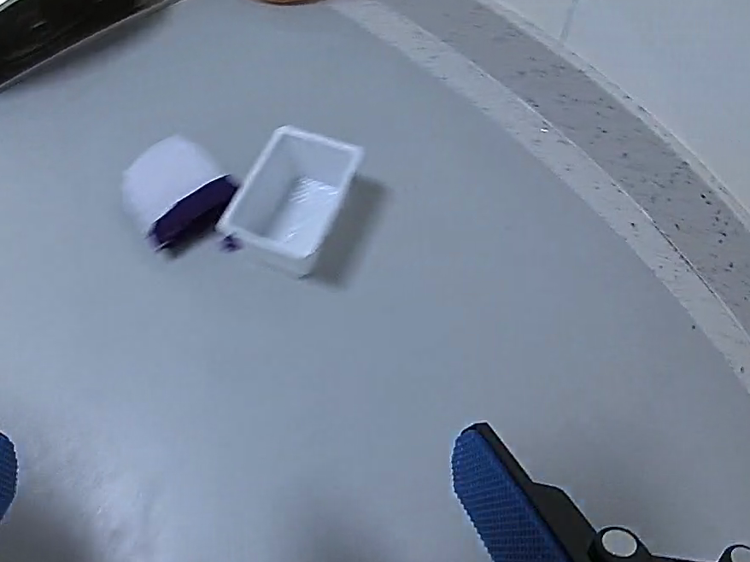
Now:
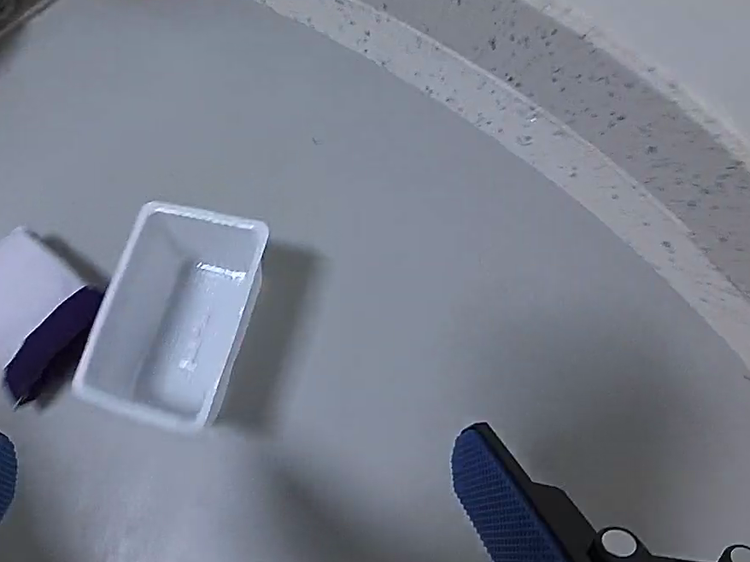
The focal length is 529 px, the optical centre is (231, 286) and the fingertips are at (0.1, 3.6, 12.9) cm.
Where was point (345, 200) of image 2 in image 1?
[408, 159]
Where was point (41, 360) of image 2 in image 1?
[183, 220]
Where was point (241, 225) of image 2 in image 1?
[345, 148]
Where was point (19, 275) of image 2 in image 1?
[174, 162]
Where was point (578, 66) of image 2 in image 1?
[577, 92]
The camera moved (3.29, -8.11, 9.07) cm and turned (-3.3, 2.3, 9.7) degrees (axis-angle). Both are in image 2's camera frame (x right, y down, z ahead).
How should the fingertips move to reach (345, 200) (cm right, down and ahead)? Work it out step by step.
In image 1: (408, 159)
Lens distortion: too large to triangulate
Estimated depth: about 23.6 cm
Right of the camera = (x - centre x) * depth / focal length = (345 - 231) * 23.6 / 529 = 5.1 cm
Down from the camera = (y - centre y) * depth / focal length = (200 - 286) * 23.6 / 529 = -3.8 cm
From the fingertips = (right, down, depth) - fingertips = (5.1, -3.8, 23.6) - (0.1, 3.6, 12.9) = (5.0, -7.4, 10.7) cm
Would the fingertips close on that exact spot? no
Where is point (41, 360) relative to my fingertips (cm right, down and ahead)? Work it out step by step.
In image 1: (183, 220)
Lens distortion: small
Without the rotation = (183, 220) rotated by (3.3, -2.3, -9.7) degrees = (148, 200)
Disparity in y = 200 - 360 = -160 px
Pixels from centre = 200 - 286 = -86 px
Depth = (focal length * move down - pixels from centre * move ahead) / disparity = (529 * (-8.11) - (-86) * 9.07) / (-160) = (-4290.19 - (-780.02)) / (-160) = -3510.17 / (-160) = 21.9 cm
Right of the camera: about -8.3 cm
Down from the camera: about 3.2 cm
From the fingertips = (right, down, depth) - fingertips = (-8.3, 3.2, 21.9) - (0.1, 3.6, 12.9) = (-8.4, -0.4, 9.0) cm
Would the fingertips close on that exact spot? no
